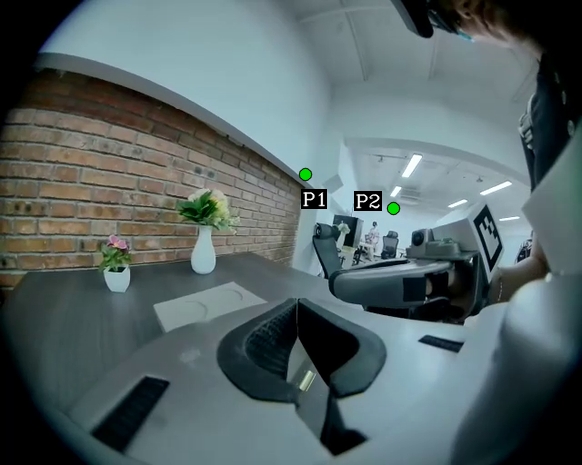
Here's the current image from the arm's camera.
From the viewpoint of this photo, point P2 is four hundred thirty-six centimetres away.
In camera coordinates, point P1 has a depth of one hundred twenty-two centimetres.
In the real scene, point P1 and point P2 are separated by four hundred seventy-seven centimetres, point to point.
